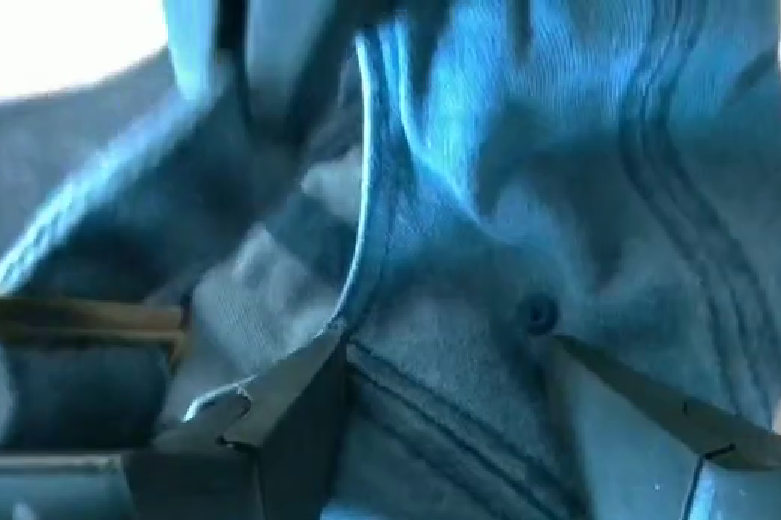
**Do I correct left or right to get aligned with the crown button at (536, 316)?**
right

